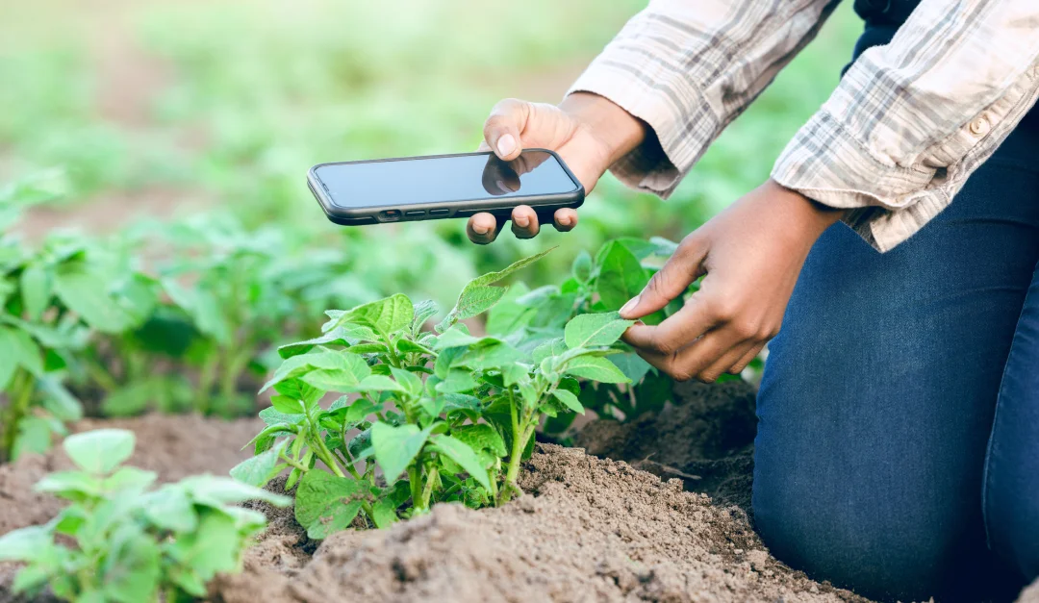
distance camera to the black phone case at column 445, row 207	0.815m
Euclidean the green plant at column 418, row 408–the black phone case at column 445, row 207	0.132m
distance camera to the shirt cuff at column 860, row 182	0.773m
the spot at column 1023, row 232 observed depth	0.871m
